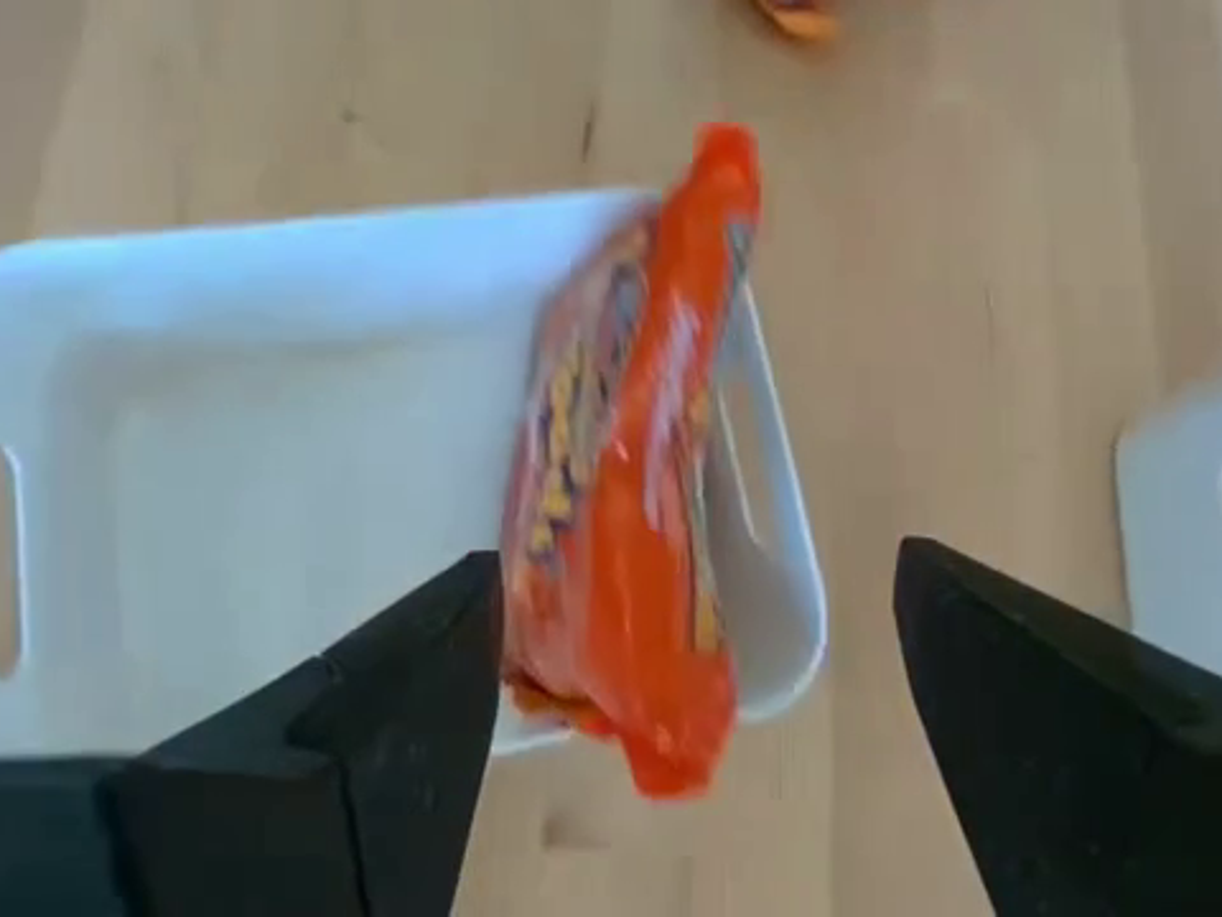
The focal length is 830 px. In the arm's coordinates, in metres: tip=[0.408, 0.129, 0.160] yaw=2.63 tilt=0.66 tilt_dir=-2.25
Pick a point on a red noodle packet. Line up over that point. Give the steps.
Red noodle packet: pixel (632, 485)
Going straight down, the gripper lands at: (631, 637)
Offset right in the image ≈ 0.000 m
Offset up in the image ≈ 0.031 m
Image right, in the arm's axes = (cos(yaw), sin(yaw)) = (cos(2.63), sin(2.63)) = (-0.872, 0.490)
Image up, in the arm's axes = (-sin(yaw), cos(yaw)) = (-0.490, -0.872)
Move = offset right × image right + offset up × image up = 0.000 × (-0.872, 0.490) + 0.031 × (-0.490, -0.872) = (-0.015, -0.027) m
Goal = tip + move = (0.408, 0.129) + (-0.015, -0.027) = (0.393, 0.102) m
Distance to move = √((-0.015)² + (-0.027)²) = 0.031 m
Lined up to begin with (within 0.02 m)? 0.031 ≥ 0.02, so no
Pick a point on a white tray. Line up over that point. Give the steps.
White tray: pixel (255, 510)
Going straight down, the gripper lands at: (631, 637)
Offset right in the image ≈ -0.102 m
Offset up in the image ≈ 0.046 m
Image right, in the arm's axes = (cos(yaw), sin(yaw)) = (cos(2.63), sin(2.63)) = (-0.872, 0.490)
Image up, in the arm's axes = (-sin(yaw), cos(yaw)) = (-0.490, -0.872)
Move = offset right × image right + offset up × image up = -0.102 × (-0.872, 0.490) + 0.046 × (-0.490, -0.872) = (0.066, -0.090) m
Goal = tip + move = (0.408, 0.129) + (0.066, -0.090) = (0.474, 0.039) m
Distance to move = √(0.066² + (-0.090)²) = 0.112 m
Lined up to begin with (within 0.02 m)? 0.112 ≥ 0.02, so no
